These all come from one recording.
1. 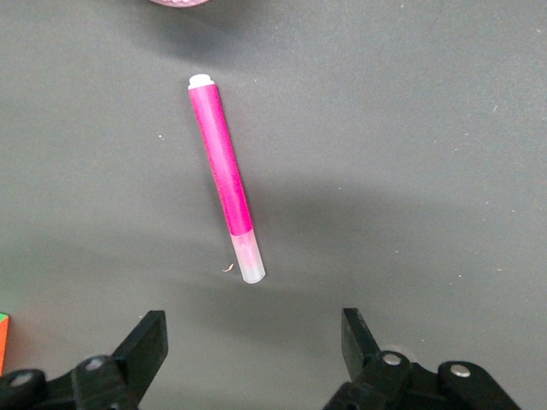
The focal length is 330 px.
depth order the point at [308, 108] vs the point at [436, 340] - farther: point at [436, 340]
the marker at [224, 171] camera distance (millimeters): 199
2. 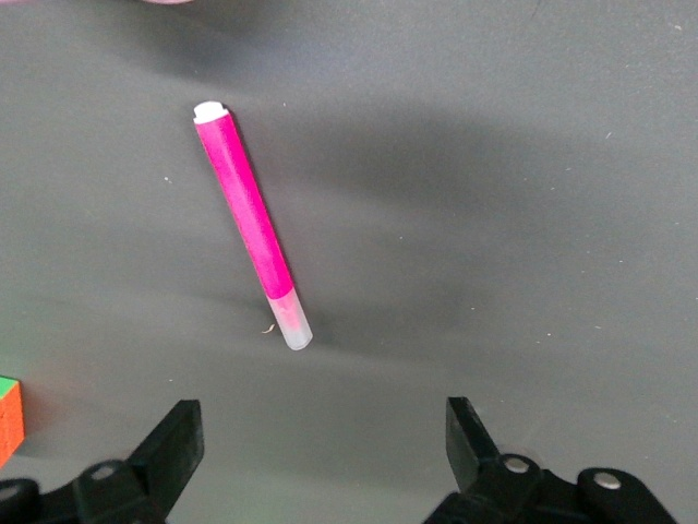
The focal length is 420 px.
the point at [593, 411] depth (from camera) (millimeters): 278
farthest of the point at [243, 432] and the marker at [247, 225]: point at [243, 432]
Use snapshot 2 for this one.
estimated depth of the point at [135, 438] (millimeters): 296
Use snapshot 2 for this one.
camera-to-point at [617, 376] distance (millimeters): 262
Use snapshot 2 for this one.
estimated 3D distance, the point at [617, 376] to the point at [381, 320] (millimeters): 156
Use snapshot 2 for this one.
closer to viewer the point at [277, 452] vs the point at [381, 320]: point at [381, 320]
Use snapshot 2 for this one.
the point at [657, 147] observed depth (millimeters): 192
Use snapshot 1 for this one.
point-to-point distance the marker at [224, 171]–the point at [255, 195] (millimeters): 29
